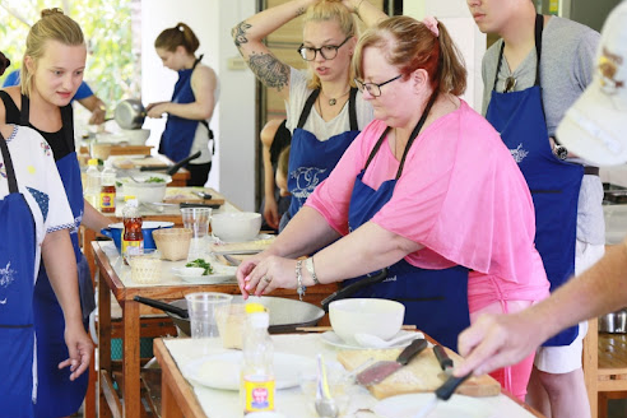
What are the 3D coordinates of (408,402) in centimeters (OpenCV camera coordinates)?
(17, 35, 190)

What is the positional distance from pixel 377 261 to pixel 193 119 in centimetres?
462

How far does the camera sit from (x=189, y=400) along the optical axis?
6.38ft

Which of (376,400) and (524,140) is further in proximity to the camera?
(524,140)

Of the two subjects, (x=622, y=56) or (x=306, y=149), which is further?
(x=306, y=149)

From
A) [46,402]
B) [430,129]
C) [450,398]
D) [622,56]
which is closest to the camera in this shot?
[622,56]

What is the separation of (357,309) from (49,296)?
1243 millimetres

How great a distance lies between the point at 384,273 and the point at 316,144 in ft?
3.43

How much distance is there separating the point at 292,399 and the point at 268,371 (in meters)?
0.11

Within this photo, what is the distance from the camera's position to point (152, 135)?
436 inches

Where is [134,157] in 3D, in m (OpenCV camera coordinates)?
(-1.17, -0.34, 6.68)

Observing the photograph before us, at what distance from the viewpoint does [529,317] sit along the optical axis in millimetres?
1822

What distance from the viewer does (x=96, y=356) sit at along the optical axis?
14.2 ft

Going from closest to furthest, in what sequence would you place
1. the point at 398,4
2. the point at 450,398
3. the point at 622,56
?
the point at 622,56 → the point at 450,398 → the point at 398,4

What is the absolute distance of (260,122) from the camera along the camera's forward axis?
7.90 metres

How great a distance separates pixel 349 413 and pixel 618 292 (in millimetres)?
531

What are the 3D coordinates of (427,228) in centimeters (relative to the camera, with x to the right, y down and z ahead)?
(29, 5, 258)

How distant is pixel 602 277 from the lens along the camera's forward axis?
1.87 m

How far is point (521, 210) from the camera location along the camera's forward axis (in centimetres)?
268

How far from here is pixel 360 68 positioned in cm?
272

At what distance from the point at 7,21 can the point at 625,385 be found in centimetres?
1113

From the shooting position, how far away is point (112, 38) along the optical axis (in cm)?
1351

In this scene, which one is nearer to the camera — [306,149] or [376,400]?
[376,400]
